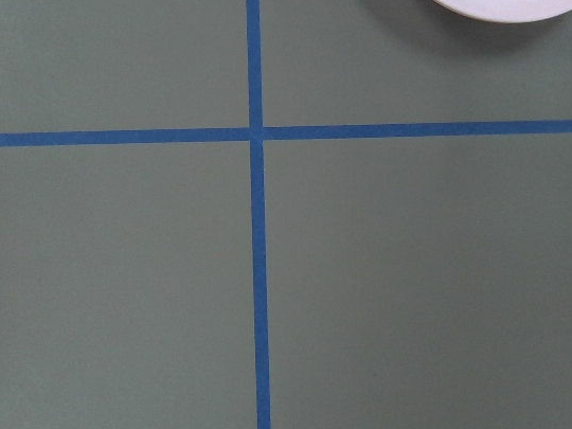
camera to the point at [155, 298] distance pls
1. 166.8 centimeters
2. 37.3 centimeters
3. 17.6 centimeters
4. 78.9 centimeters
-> 2. 37.3 centimeters
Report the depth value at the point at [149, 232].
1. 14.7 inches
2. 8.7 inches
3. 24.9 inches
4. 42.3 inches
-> 1. 14.7 inches
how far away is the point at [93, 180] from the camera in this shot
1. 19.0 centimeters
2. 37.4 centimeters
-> 2. 37.4 centimeters
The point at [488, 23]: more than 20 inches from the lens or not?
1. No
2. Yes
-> 1. No
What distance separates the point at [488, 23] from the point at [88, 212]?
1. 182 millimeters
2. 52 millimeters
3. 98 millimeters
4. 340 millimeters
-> 4. 340 millimeters
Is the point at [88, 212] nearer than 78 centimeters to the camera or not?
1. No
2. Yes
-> 2. Yes
